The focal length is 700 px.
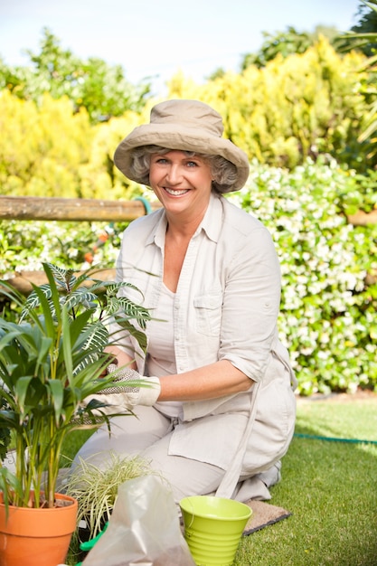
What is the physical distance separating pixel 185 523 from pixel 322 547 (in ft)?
1.54

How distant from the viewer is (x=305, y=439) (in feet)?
12.4

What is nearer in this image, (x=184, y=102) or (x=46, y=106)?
(x=184, y=102)

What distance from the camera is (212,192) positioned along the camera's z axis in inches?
108

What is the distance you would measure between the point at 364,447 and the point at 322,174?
2288 mm

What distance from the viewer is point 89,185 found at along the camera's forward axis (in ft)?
27.1

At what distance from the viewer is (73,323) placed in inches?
70.2

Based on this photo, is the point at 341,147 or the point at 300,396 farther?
the point at 341,147

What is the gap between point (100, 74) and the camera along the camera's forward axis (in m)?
15.1

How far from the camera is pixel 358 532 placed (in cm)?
235

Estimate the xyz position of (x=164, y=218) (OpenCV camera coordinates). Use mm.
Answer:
(-97, -256, 2789)

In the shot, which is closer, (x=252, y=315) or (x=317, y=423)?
(x=252, y=315)

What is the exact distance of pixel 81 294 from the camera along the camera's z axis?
6.37 feet

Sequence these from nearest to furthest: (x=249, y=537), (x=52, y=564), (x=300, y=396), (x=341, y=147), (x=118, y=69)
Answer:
1. (x=52, y=564)
2. (x=249, y=537)
3. (x=300, y=396)
4. (x=341, y=147)
5. (x=118, y=69)

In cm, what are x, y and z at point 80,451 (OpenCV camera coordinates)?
(-41, 63, 263)

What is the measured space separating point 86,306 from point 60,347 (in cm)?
29

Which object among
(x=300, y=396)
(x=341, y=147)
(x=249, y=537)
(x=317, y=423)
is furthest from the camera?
(x=341, y=147)

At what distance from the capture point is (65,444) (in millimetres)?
3420

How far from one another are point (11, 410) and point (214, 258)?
3.19ft

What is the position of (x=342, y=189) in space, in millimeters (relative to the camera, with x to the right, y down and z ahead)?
(1100, -670, 5035)

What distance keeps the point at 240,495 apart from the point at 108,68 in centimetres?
1448

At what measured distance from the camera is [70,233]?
5160 millimetres

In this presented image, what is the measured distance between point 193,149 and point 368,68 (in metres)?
5.82
